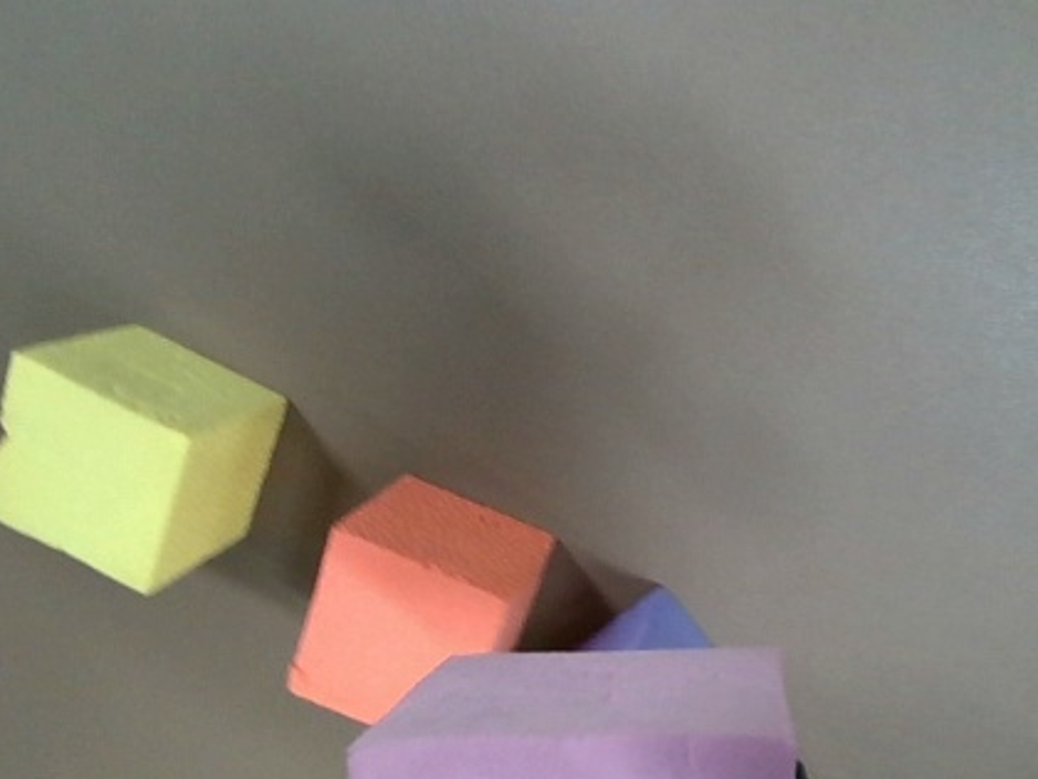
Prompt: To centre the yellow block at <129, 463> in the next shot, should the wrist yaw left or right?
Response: left

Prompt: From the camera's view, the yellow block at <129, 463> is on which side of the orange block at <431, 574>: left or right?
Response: left

